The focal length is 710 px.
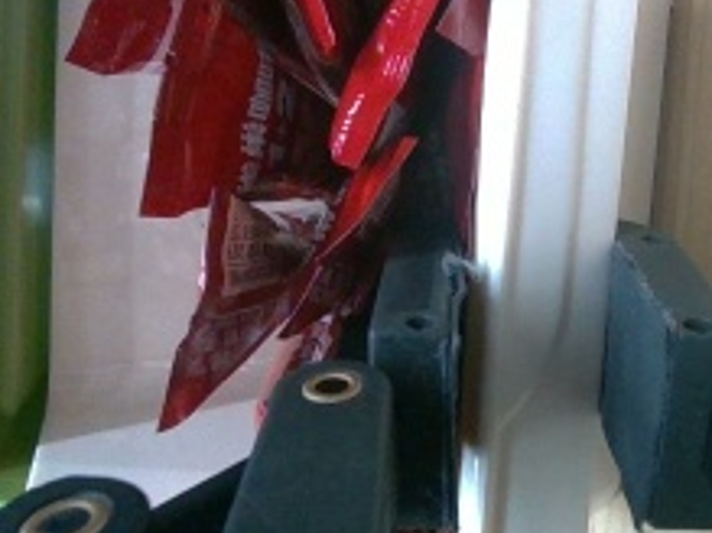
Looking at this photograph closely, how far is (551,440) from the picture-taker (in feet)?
0.278

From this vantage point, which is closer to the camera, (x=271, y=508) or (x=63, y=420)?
(x=271, y=508)

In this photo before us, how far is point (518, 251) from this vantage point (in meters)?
0.082

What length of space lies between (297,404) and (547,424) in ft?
0.107

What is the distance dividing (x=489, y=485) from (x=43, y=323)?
14.0 centimetres

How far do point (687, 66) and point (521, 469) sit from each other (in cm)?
8.6

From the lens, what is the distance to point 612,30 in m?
0.081

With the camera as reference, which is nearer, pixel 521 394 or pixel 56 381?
pixel 521 394

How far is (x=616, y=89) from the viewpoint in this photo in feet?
0.270

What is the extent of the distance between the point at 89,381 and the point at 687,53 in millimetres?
164

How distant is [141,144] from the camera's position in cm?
19.4

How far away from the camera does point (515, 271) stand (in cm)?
8.3

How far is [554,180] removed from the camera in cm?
8.2

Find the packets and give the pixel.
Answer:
(264, 141)

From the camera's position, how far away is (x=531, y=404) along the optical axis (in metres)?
0.084

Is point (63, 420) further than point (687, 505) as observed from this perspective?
Yes

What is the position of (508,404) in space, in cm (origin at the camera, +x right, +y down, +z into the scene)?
(1.9, 1.7, 8.4)

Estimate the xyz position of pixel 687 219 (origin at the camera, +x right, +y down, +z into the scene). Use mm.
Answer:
(64, -9, 128)
